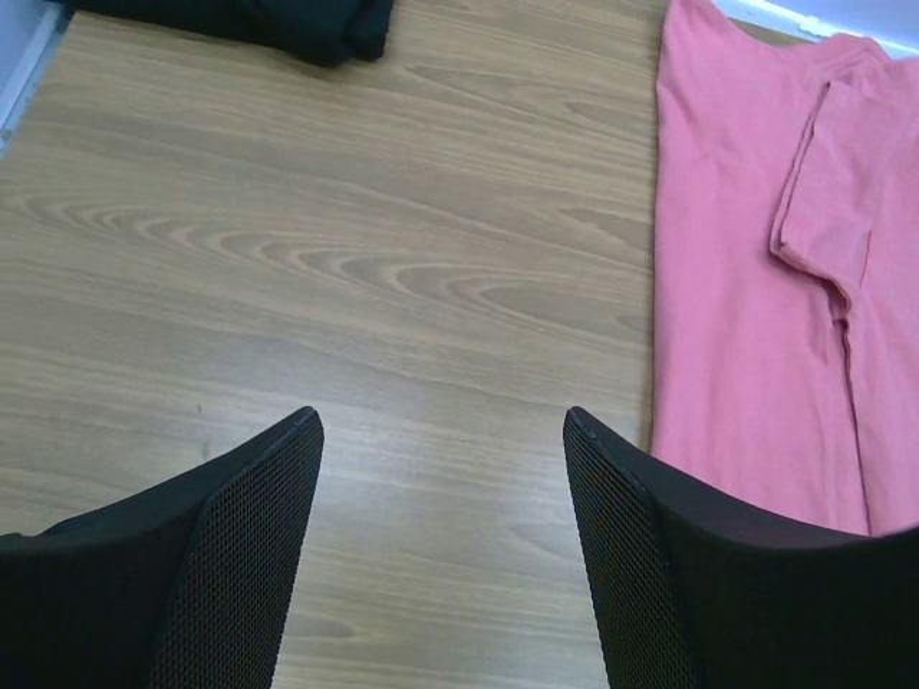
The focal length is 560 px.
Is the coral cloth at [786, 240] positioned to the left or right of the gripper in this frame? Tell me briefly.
For the coral cloth at [786, 240], it's right.
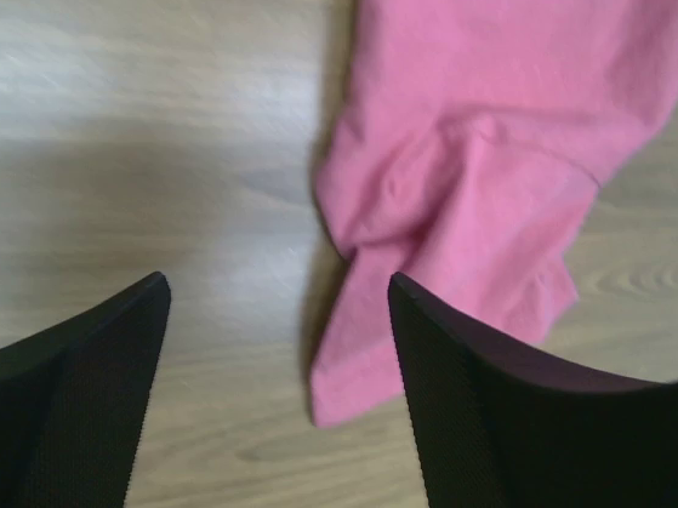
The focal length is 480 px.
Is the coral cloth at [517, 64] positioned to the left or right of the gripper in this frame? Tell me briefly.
For the coral cloth, it's right.
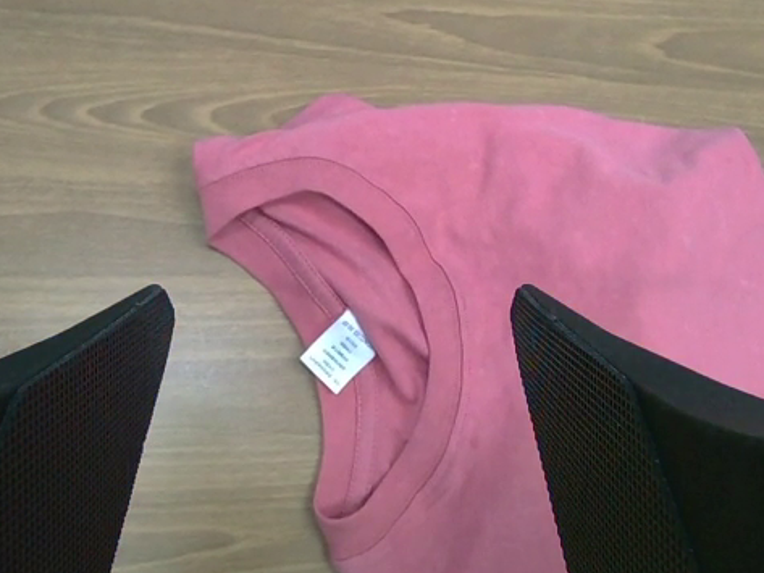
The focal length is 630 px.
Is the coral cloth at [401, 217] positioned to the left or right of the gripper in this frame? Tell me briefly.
For the coral cloth at [401, 217], it's right.
